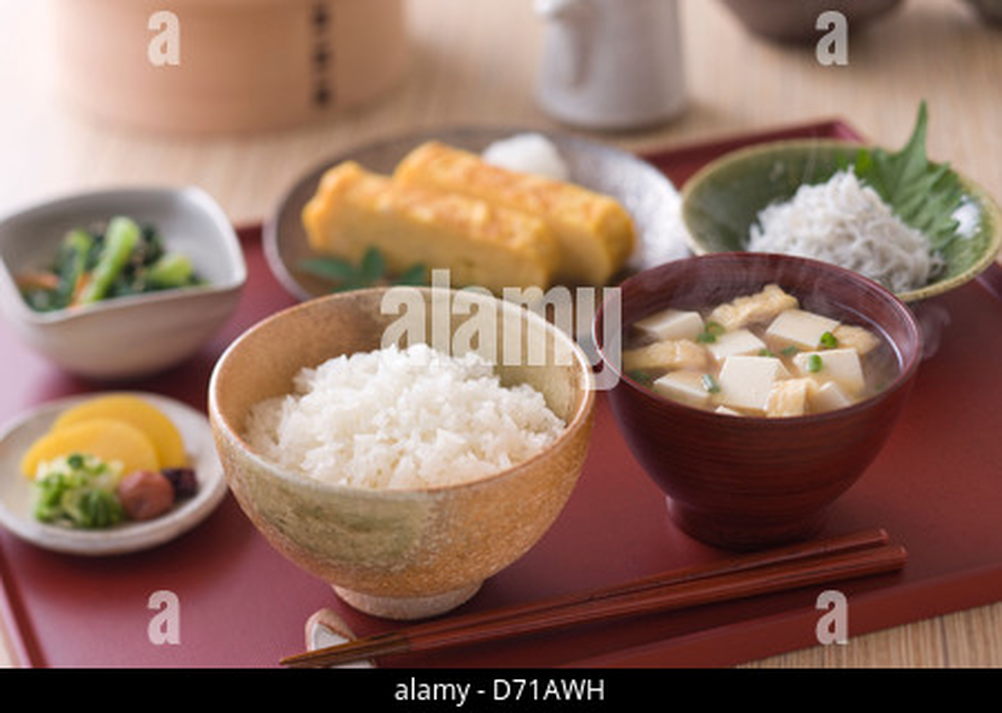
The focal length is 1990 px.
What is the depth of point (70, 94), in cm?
109.2
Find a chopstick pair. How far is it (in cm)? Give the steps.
Position in the image: (637, 598)
Endpoints: (286, 665), (900, 549)
Span in pixels = √((900 − 286)² + (665 − 549)²) = 625 px
Real span ≈ 21.1 cm
Depth = focal length × real span ÷ span in pixels = 1990 × 21.1 ÷ 625 = 67.2 cm
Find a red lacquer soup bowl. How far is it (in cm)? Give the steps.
Position in the image: (755, 451)
Endpoints: (722, 547), (789, 257)
Span in pixels = √((789 − 722)² + (547 − 257)²) = 298 px
Real span ≈ 10.0 cm
Depth = focal length × real span ÷ span in pixels = 1990 × 10.0 ÷ 298 = 66.8 cm
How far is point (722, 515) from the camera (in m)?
0.68
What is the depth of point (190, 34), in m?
1.00
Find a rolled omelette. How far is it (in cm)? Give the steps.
Position in the image: (428, 230)
Endpoints: (308, 201), (555, 261)
Span in pixels = √((555 − 308)² + (261 − 201)²) = 254 px
Real span ≈ 11.0 cm
Depth = focal length × real span ÷ span in pixels = 1990 × 11.0 ÷ 254 = 86.2 cm
